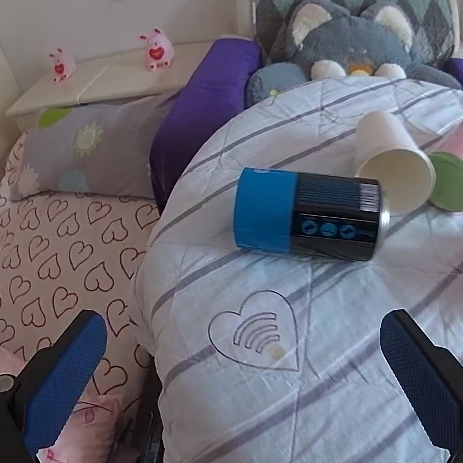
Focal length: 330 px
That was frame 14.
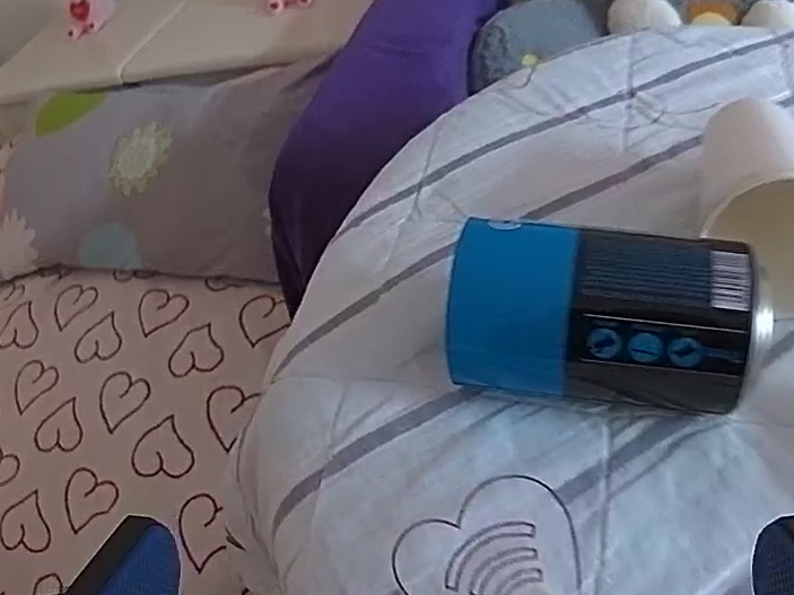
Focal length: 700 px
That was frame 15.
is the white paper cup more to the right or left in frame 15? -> Right.
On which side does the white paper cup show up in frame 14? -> Right.
